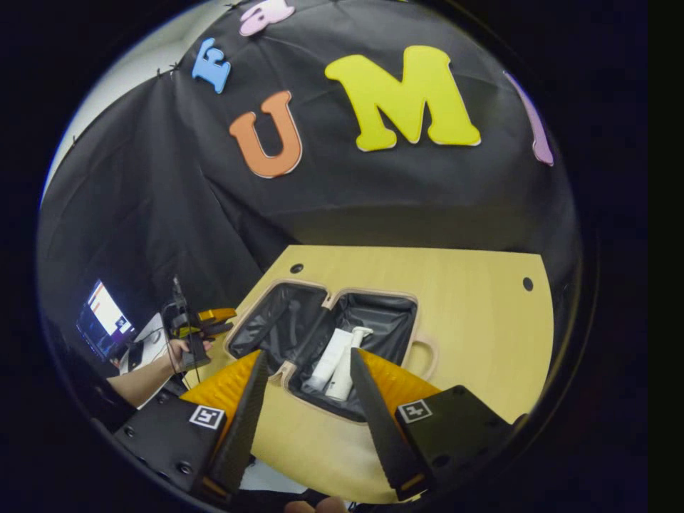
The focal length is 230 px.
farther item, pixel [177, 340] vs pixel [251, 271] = pixel [251, 271]
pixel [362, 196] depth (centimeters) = 69.5
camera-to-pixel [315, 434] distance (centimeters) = 33.8
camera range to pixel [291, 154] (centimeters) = 62.8
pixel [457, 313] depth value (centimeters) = 51.5
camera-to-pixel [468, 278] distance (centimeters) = 58.3
